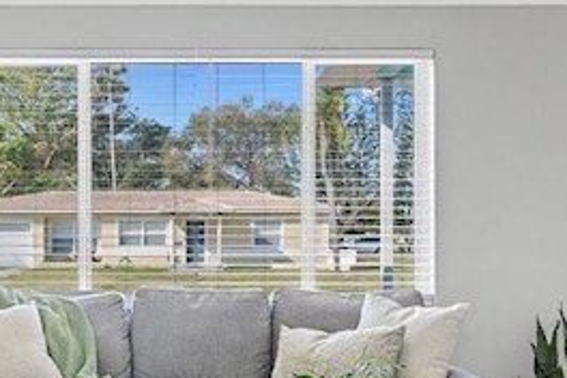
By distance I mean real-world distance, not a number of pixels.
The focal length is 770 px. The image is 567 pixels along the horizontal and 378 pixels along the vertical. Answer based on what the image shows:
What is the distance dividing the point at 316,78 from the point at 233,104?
435 mm

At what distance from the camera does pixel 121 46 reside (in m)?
3.76

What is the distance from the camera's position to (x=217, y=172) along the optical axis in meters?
3.82

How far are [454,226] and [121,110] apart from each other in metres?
1.73

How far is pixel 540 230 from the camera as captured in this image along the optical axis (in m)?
3.93

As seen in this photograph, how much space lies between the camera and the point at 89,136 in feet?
12.3

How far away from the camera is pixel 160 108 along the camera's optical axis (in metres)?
3.81

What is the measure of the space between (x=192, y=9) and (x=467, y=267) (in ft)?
6.04

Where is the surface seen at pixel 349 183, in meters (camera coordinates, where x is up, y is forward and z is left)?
(0.02, 3.91, -0.31)

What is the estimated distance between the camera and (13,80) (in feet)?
12.3

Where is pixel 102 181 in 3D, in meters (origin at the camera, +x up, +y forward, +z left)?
(0.04, 3.76, 0.91)

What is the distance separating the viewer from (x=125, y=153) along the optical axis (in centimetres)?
378

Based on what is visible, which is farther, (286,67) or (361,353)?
(286,67)

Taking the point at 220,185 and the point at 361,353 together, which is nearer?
the point at 361,353

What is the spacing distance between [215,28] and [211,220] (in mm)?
933

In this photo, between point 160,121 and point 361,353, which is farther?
point 160,121

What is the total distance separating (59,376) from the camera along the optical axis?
300 cm

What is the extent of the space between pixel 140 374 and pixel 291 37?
178cm

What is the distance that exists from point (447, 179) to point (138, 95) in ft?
5.16

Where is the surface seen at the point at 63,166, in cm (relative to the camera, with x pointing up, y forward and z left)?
(11, 374, 110)

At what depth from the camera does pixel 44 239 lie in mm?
3694
